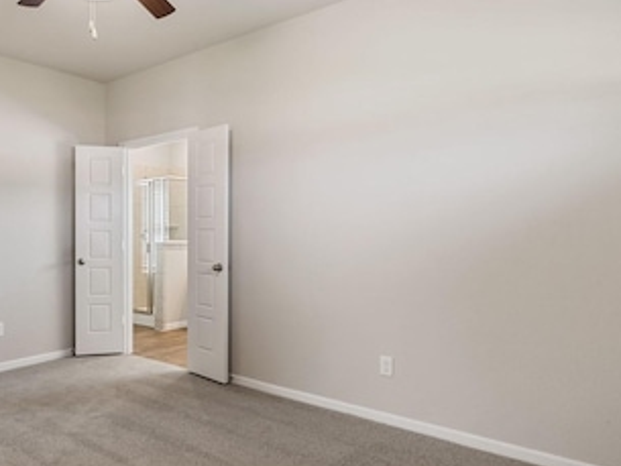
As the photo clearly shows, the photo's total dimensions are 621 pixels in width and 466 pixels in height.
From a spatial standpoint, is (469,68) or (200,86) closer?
(469,68)

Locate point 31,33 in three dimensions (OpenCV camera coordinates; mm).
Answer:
(-2239, -1618, 3499)

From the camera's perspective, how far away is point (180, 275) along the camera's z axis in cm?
623

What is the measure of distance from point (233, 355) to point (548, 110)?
272 centimetres

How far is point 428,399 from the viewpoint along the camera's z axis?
133 inches

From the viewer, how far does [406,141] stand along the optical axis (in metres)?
3.46

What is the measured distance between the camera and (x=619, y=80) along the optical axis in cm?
295

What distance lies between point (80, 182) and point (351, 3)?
9.48 feet

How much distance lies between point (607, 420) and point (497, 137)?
1576 millimetres

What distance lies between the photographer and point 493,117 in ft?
10.6

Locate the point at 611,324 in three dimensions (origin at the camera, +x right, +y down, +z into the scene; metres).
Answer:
(1.43, 0.47, 2.97)

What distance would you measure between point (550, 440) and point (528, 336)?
1.82ft

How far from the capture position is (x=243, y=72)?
13.4 feet

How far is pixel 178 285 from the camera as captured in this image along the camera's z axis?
6.23 metres

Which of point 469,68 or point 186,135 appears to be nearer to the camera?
point 469,68

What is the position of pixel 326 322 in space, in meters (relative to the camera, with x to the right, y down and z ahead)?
(0.06, 0.65, 3.70)

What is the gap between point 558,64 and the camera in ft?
10.1

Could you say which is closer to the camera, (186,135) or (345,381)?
(345,381)

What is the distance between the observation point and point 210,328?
4.11m

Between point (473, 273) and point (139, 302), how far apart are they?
4703mm

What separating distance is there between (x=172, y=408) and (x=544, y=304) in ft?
7.78
